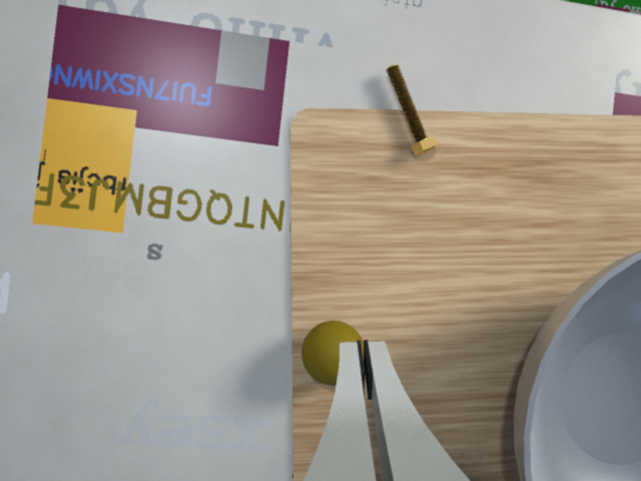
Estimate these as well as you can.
Can you tell how far the ball at column 327, row 350 is from the camera (meters)?
0.254 metres
Let me know the depth of the bolt at column 410, row 111. Report lengths in meters.
0.283 metres
Report the depth value at pixel column 390, row 167. Report lengths in meters.
0.291 metres
Estimate the distance from the camera to pixel column 15, row 1. Report lengths in meters.
0.274 metres
